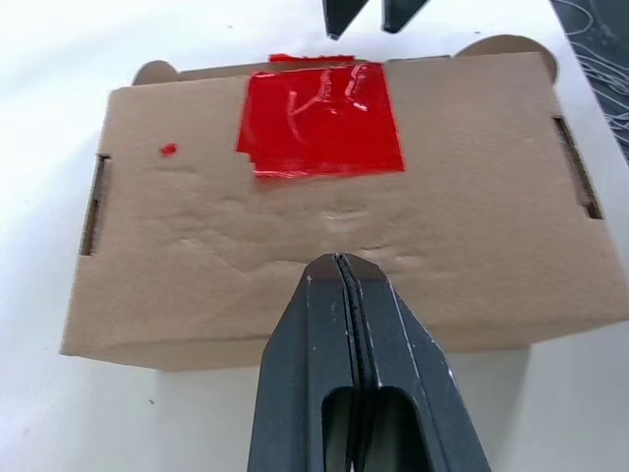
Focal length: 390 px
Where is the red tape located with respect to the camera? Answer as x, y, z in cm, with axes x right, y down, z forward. 0.0, -3.6, 12.2
